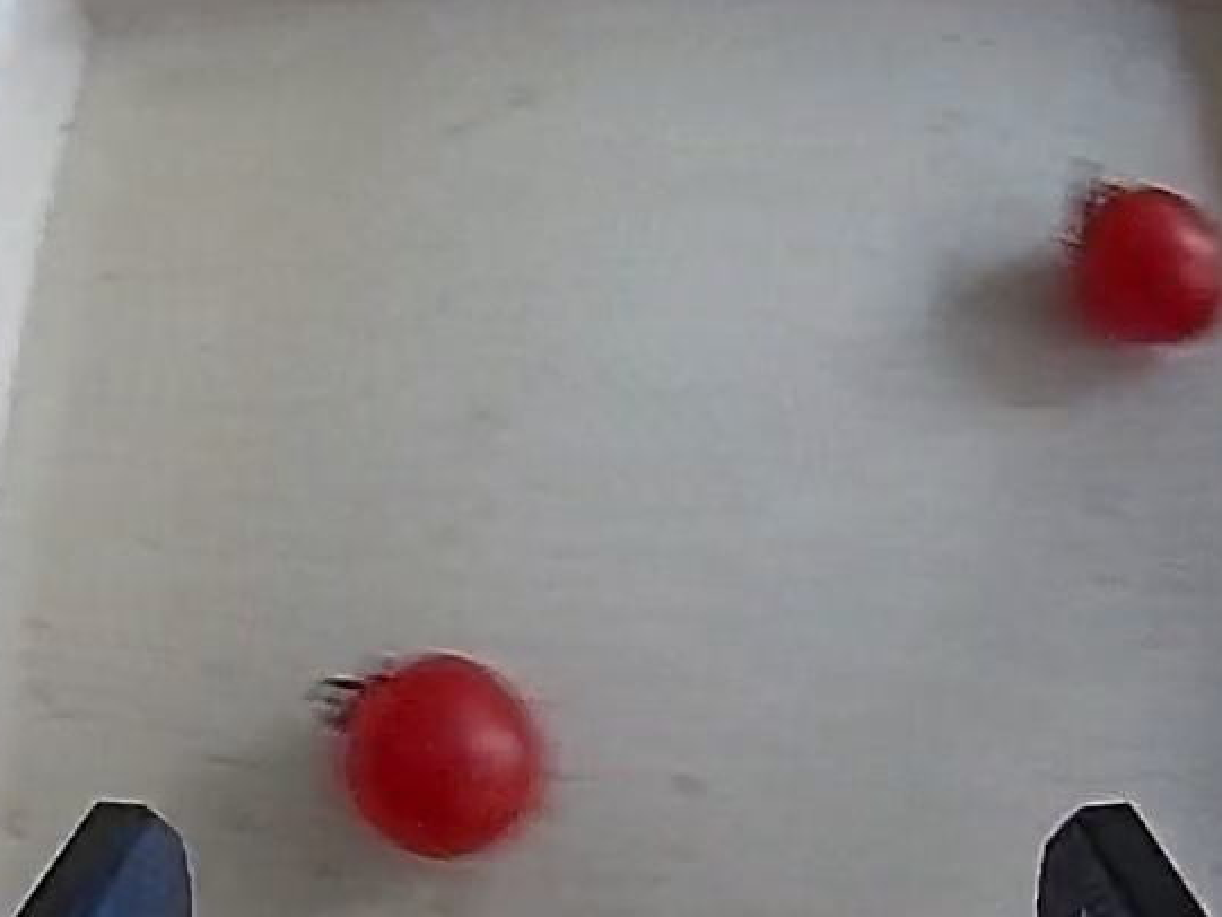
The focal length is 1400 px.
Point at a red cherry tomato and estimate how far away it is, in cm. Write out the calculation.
Pixel: (441, 750)
Edges: (395, 666), (486, 848)
Size in pixels = √((486 − 395)² + (848 − 666)²) = 203 px
True size ≈ 2.1 cm
Depth = focal length × true size / size in pixels = 1400 × 2.1 / 203 = 14.5 cm
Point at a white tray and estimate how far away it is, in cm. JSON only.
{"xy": [529, 251], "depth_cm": 17.8}
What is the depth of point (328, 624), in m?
0.164
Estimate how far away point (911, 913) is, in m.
0.146
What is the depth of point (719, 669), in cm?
15.7
